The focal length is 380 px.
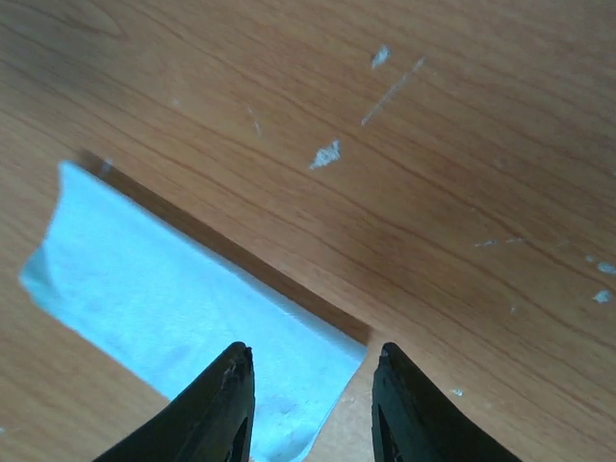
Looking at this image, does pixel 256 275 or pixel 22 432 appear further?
pixel 22 432

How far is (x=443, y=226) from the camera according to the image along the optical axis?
128 millimetres

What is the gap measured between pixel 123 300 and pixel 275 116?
3.88 inches

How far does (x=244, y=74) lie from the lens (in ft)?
0.464

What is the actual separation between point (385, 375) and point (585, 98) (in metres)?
0.106

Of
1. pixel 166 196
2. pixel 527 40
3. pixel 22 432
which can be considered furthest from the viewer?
pixel 22 432

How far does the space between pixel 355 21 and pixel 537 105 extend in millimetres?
67

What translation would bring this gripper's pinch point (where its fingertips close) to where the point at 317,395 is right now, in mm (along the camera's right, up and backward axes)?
(2, -29, -44)

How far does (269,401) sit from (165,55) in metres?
0.142

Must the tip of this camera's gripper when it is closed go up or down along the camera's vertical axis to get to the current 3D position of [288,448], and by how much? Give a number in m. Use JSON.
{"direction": "down", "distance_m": 0.052}

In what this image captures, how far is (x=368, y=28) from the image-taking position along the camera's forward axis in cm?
13.0

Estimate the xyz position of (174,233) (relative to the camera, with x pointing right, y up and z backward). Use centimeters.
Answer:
(-5.3, -0.2, -15.0)

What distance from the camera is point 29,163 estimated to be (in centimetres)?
16.6

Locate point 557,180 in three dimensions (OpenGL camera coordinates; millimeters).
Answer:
(80, 16, -119)

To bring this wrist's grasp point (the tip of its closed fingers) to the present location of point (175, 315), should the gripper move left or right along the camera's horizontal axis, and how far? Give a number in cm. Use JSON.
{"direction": "left", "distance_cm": 5.5}

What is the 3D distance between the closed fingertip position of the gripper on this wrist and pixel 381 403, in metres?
0.020

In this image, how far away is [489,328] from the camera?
0.126m

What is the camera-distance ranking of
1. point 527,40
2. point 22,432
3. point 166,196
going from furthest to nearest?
point 22,432, point 166,196, point 527,40

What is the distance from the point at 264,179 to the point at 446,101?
69 millimetres

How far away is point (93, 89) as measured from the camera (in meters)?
0.157

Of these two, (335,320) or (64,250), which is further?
(64,250)

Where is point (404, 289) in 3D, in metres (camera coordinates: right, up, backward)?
(0.034, -0.021, -0.132)

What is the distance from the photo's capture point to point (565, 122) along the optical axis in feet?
0.387

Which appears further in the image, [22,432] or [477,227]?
[22,432]

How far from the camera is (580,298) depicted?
119 millimetres

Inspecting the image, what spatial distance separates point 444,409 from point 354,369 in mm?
73

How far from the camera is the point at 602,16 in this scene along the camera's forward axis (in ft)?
0.376
